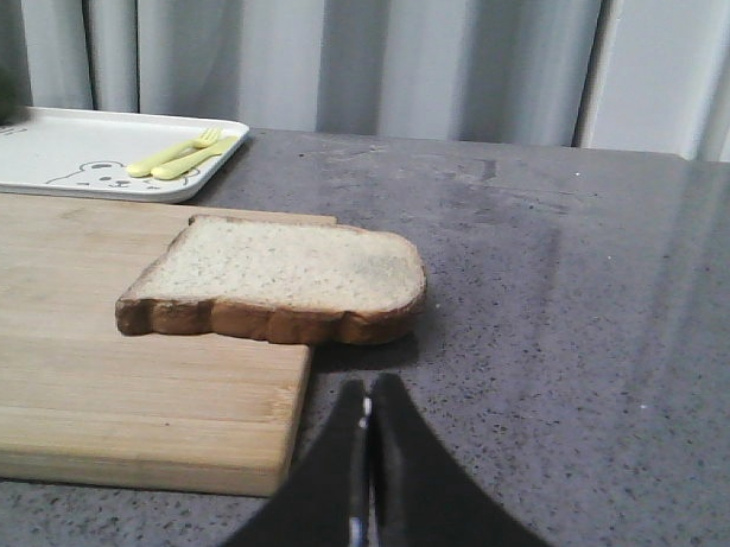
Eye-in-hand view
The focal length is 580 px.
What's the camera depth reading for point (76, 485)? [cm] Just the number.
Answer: 20.7
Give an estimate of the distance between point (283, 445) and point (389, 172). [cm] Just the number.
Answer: 41.1
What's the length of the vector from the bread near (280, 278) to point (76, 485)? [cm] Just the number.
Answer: 12.1
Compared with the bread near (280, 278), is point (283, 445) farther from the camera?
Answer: Nope.
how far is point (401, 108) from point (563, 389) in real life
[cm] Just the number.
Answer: 52.4
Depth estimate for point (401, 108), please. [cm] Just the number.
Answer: 72.6
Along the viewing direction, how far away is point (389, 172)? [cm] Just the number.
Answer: 58.2
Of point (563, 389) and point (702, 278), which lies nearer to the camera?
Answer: point (563, 389)
